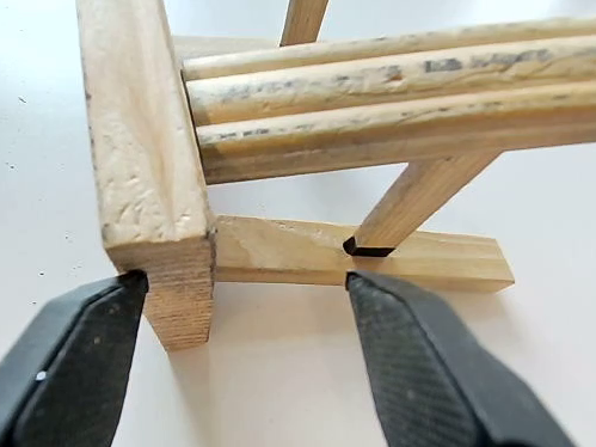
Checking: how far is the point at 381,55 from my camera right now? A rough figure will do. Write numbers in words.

ten centimetres

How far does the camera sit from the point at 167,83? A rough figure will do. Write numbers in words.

nine centimetres

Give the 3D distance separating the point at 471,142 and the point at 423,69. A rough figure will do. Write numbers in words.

two centimetres

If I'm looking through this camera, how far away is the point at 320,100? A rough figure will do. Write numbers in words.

nine centimetres

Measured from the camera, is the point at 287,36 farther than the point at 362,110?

yes

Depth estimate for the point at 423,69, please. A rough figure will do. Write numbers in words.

nine centimetres

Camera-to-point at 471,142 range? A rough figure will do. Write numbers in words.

ten centimetres

